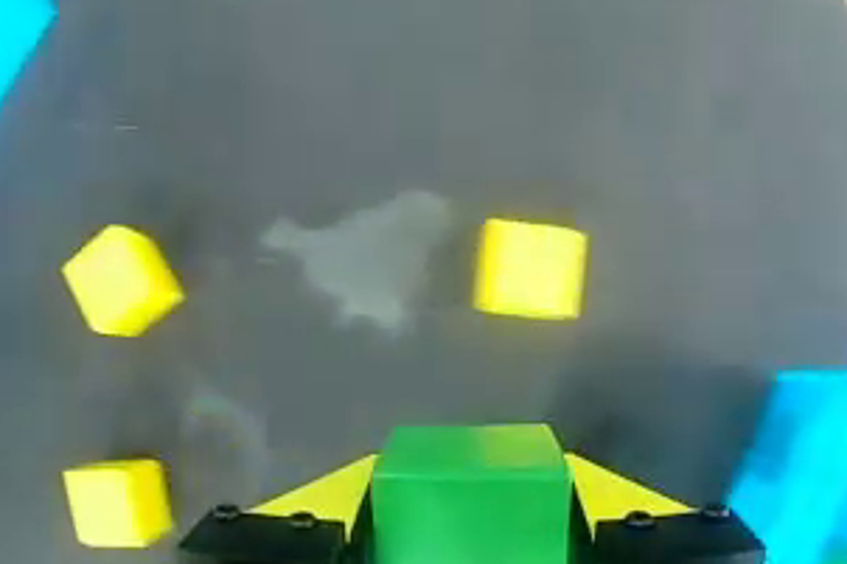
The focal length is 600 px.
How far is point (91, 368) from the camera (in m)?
0.208
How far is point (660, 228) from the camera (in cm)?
23.7
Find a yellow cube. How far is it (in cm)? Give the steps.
Position in the image: (534, 262)
Edges: (477, 264), (583, 276)
Size in pixels = √((583 − 477)² + (276 − 264)²) = 107 px
Physical size ≈ 3.7 cm
Depth = focal length × physical size / size in pixels = 600 × 3.7 / 107 = 20.7 cm
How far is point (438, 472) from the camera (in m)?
0.096
